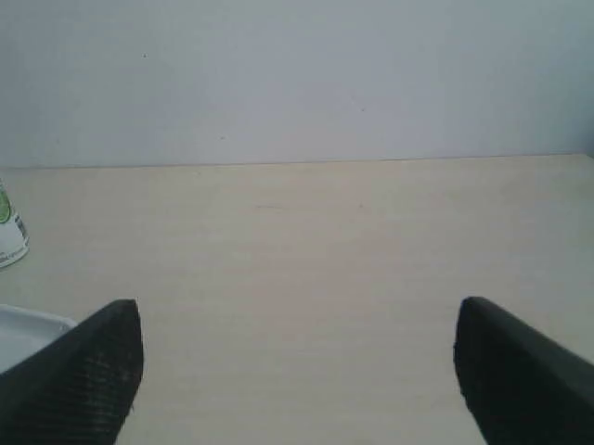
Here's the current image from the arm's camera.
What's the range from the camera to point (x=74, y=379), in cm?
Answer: 8.1 cm
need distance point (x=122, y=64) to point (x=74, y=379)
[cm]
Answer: 62.8 cm
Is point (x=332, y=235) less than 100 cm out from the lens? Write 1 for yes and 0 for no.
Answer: 1
